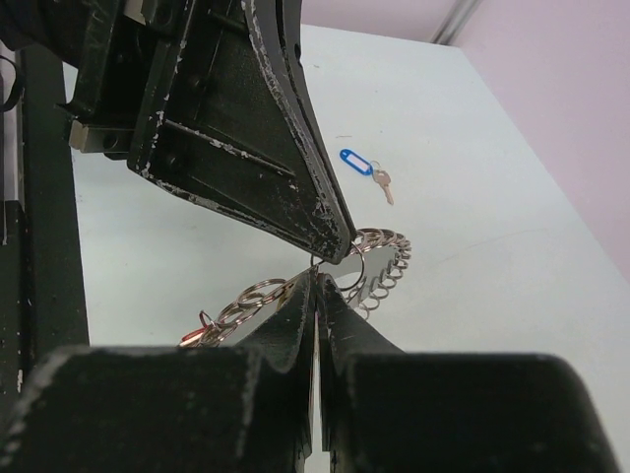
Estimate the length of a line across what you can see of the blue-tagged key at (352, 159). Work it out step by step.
Physical size ~ 4.7 cm
Edge pixels: (341, 152), (371, 172)
Apparent size = sqrt((371 - 341)**2 + (172 - 152)**2) = 36 px
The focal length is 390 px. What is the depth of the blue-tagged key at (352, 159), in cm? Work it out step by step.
Distance from the camera = focal length * physical size / apparent size = 390 * 4.7 / 36 = 50.9 cm
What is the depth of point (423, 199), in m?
0.511
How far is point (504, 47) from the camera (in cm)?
71.0
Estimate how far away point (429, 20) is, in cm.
75.8
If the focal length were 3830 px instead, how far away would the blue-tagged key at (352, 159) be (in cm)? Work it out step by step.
Distance from the camera = focal length * physical size / apparent size = 3830 * 4.7 / 36 = 500.0 cm
